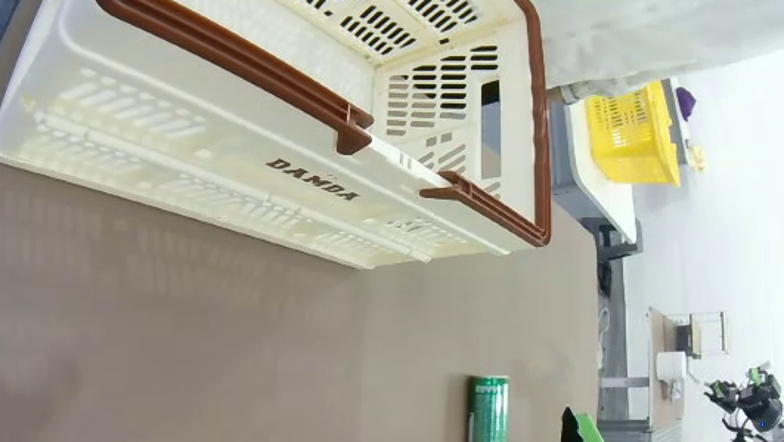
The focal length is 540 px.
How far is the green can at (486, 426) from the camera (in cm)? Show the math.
Physical span ~ 5.0 cm
Opposite edges: (469, 426), (507, 426)
Apparent span = 507 - 469 = 38 px
Depth = focal length * physical span / apparent span = 540 * 5.0 / 38 = 71.1 cm
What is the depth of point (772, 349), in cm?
337.5
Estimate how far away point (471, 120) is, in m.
0.491
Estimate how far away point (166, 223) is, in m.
0.382
